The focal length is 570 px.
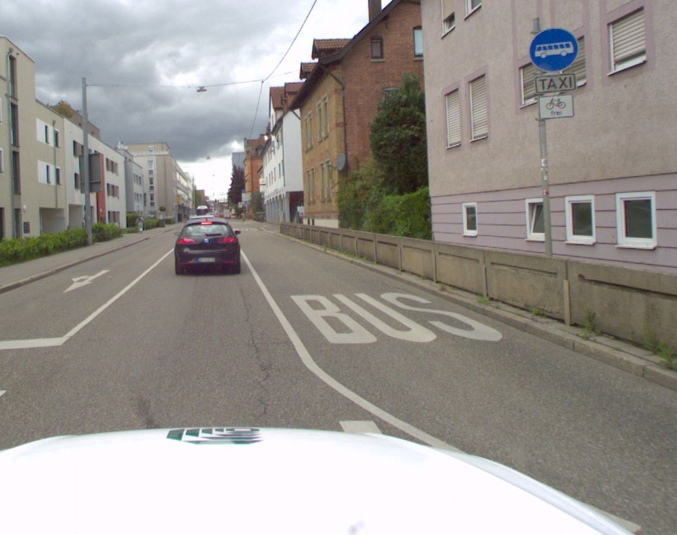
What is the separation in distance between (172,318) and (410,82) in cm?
1708

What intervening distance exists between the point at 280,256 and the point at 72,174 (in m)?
31.1

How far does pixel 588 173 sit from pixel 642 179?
1142 millimetres

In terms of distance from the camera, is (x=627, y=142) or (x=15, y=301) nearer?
(x=627, y=142)

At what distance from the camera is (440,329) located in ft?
26.0

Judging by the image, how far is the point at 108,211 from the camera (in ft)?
188

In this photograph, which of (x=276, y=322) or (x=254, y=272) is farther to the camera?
(x=254, y=272)

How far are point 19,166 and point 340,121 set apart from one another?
1948cm

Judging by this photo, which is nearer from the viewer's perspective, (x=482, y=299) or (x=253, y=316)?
(x=253, y=316)

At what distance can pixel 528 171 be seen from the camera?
11.9 meters

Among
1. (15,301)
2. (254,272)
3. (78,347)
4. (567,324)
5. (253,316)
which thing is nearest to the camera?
(78,347)

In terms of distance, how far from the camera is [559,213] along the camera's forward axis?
11.1 meters

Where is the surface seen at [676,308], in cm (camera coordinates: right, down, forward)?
(300, 33, 620)

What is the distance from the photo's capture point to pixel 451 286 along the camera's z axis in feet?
36.8

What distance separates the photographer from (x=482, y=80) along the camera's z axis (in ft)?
44.1

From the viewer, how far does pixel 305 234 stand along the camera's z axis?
1117 inches

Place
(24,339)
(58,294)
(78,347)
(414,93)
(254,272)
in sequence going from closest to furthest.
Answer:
1. (78,347)
2. (24,339)
3. (58,294)
4. (254,272)
5. (414,93)

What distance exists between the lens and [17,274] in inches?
571

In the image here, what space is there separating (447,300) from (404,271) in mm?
3327

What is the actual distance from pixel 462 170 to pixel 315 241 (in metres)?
11.2

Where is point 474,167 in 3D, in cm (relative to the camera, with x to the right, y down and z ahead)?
(298, -234, 1409)

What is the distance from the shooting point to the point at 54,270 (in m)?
16.0

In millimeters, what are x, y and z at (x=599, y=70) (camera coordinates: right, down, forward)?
(3878, -3029, 9677)
